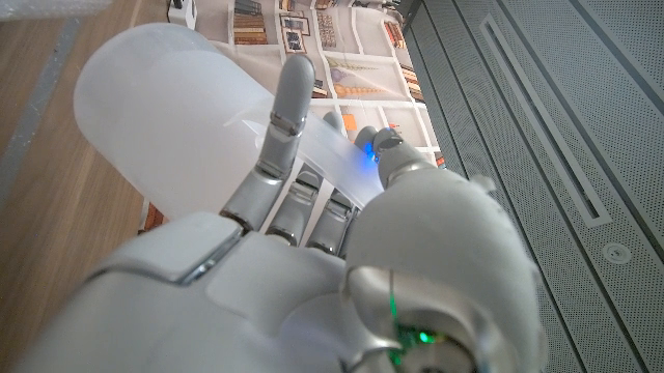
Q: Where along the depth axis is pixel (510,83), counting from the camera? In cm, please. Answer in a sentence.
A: I'd say 128 cm.
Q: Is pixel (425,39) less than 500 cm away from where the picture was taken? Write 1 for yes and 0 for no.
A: 1
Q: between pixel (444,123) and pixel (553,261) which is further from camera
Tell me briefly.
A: pixel (444,123)
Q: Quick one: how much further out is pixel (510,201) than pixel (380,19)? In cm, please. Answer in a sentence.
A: Pixel (510,201) sits 27 cm further back.
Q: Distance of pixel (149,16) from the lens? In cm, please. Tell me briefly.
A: About 54 cm from the camera.
